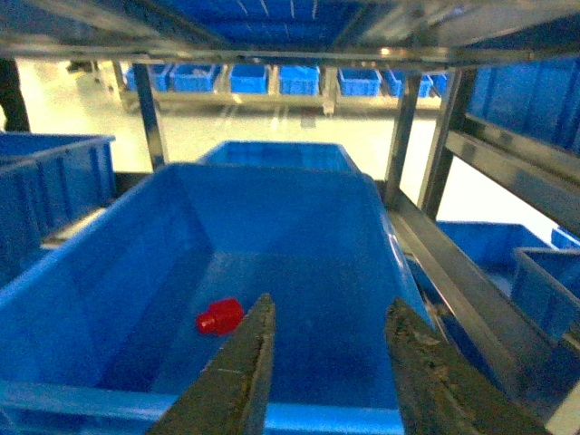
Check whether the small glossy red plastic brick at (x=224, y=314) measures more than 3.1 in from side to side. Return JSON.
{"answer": false}
